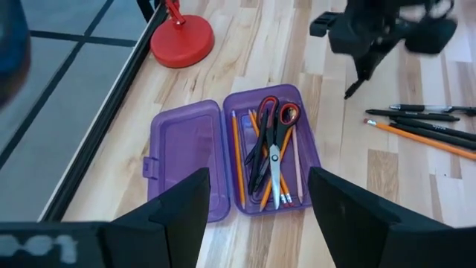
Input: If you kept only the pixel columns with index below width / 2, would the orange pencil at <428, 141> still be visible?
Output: no
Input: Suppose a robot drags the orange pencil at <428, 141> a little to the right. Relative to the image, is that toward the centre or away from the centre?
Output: away from the centre
